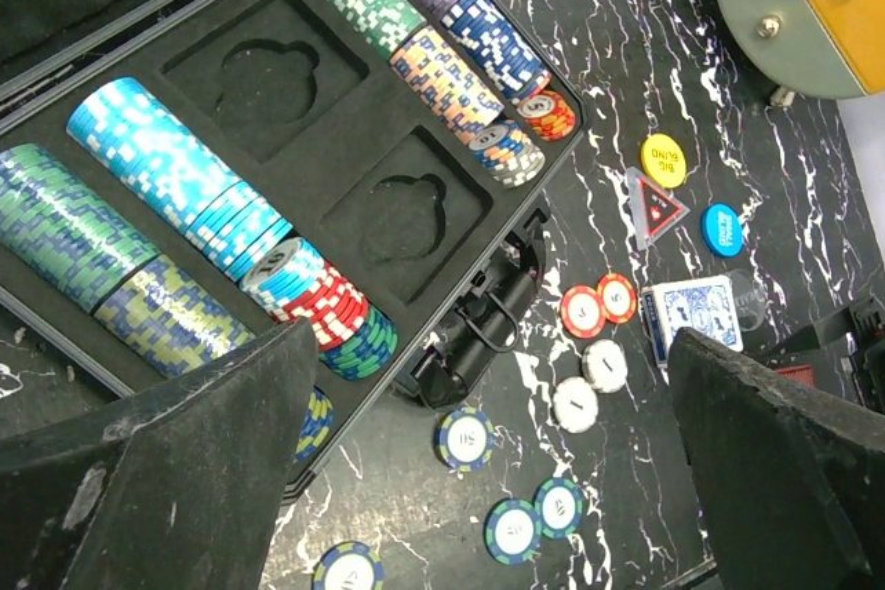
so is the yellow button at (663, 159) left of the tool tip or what No
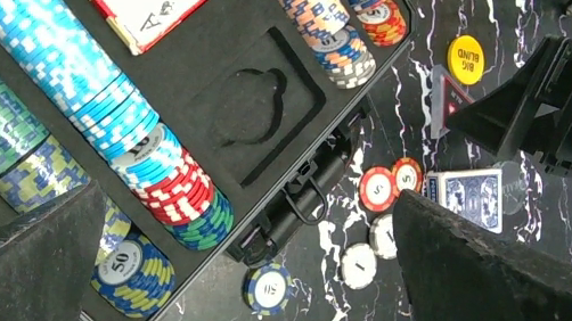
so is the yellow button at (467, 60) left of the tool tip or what No
